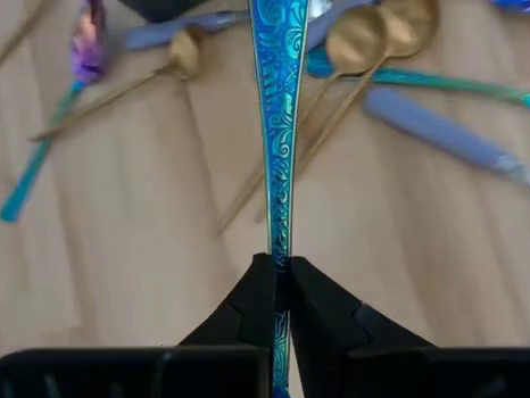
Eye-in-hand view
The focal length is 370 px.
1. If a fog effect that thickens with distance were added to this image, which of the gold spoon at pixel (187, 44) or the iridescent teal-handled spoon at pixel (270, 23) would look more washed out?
the gold spoon
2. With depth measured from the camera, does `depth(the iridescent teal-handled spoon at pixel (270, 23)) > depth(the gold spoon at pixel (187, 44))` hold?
no
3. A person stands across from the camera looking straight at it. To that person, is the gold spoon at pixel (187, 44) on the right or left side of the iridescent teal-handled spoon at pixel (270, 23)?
right
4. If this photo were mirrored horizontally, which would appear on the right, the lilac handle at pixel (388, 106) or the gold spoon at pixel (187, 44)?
the gold spoon
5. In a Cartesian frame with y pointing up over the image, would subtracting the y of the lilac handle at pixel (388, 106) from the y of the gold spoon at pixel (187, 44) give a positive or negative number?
positive
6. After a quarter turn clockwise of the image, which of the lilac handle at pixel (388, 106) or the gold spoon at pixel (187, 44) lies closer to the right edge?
the gold spoon
